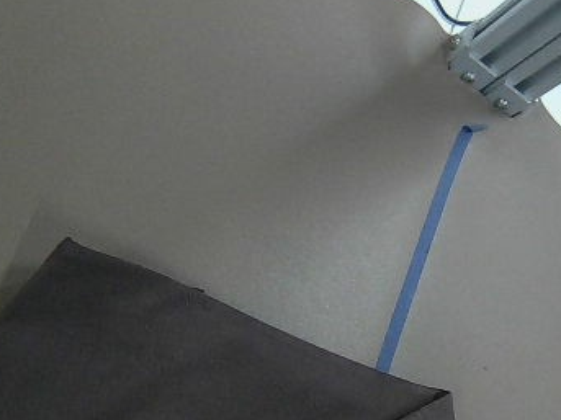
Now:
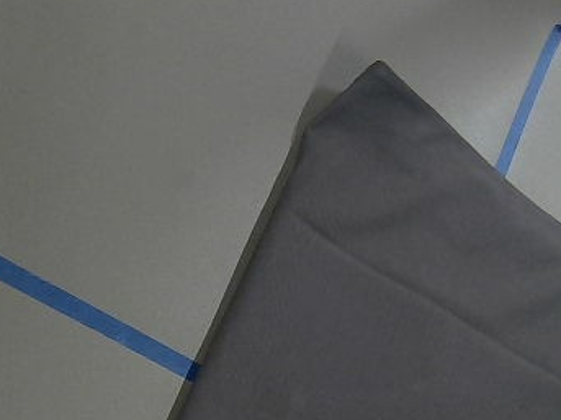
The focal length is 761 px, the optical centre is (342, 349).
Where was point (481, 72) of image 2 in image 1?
[387, 181]
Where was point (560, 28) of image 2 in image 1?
[467, 129]
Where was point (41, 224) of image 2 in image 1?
out of view
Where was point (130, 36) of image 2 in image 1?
[7, 181]
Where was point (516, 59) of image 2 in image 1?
[423, 164]
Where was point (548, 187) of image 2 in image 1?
[464, 289]
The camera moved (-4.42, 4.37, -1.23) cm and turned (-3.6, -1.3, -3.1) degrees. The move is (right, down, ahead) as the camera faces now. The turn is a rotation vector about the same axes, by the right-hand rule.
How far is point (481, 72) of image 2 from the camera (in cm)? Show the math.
In image 1: (387, 181)
Lens distortion: small
Without the rotation = (387, 181) rotated by (3.6, 1.3, 3.1) degrees = (416, 133)
Shift in x = 416 - 481 = -65 px
Pixels from centre = 416 - 342 = 74 px
Depth = (focal length * move right - pixels from centre * move ahead) / shift = (761 * (-4.42) - 74 * (-1.23)) / (-65) = (-3363.62 - (-91.02)) / (-65) = -3272.6 / (-65) = 50.3 cm
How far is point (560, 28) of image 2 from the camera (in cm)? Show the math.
In image 1: (467, 129)
Lens distortion: small
Without the rotation = (467, 129) rotated by (3.6, 1.3, 3.1) degrees = (501, 83)
Shift in x = 501 - 560 = -59 px
Pixels from centre = 501 - 342 = 159 px
Depth = (focal length * move right - pixels from centre * move ahead) / shift = (761 * (-4.42) - 159 * (-1.23)) / (-59) = (-3363.62 - (-195.57)) / (-59) = -3168.05 / (-59) = 53.7 cm
